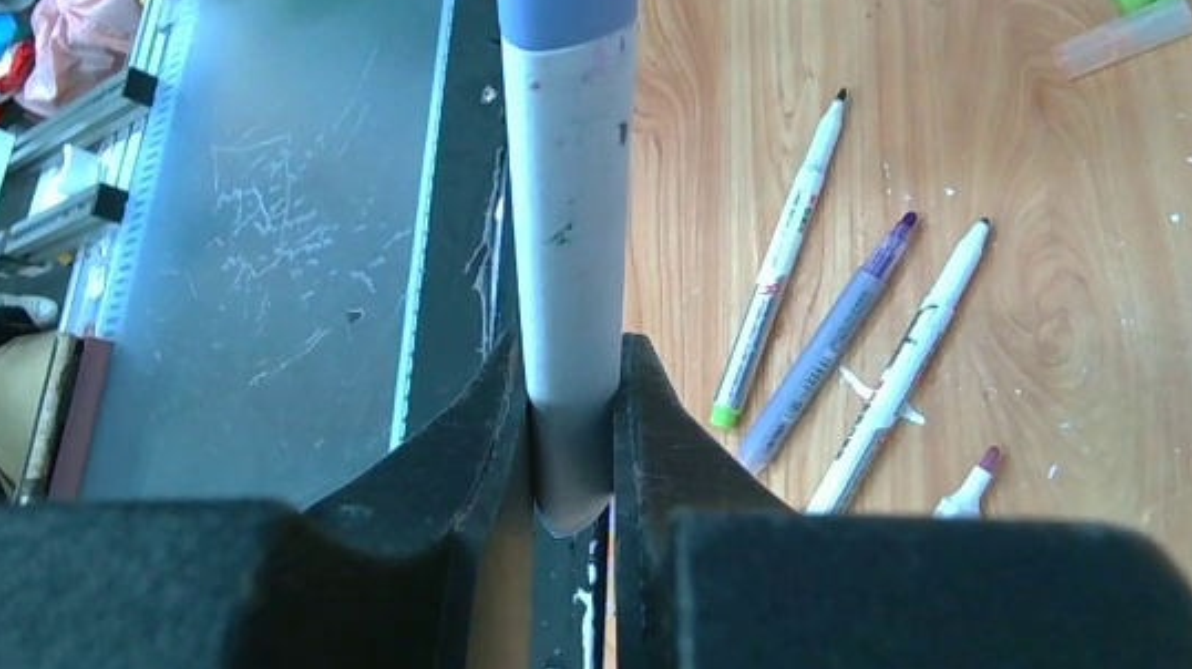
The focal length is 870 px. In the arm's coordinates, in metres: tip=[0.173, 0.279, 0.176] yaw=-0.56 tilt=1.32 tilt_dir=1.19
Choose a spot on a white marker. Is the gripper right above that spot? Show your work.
White marker: at (975, 481)
Going straight down, the gripper lands at: (895, 470)
Gap right in the picture ≈ 0.025 m
Gap up in the picture ≈ -0.007 m
Picture right, in the arm's axes = (cos(yaw), sin(yaw)) = (cos(-0.56), sin(-0.56)) = (0.847, -0.531)
Picture up, in the arm's axes = (-sin(yaw), cos(yaw)) = (0.531, 0.847)
Move = gap right × picture right + gap up × picture up = 0.025 × (0.847, -0.531) + (-0.007) × (0.531, 0.847) = (0.017, -0.019) m
Goal = tip + move = (0.173, 0.279) + (0.017, -0.019) = (0.190, 0.260) m
Distance to move = √(0.017² + (-0.019)²) = 0.025 m
Lined up (within 0.02 m)? 0.025 ≥ 0.02, so no
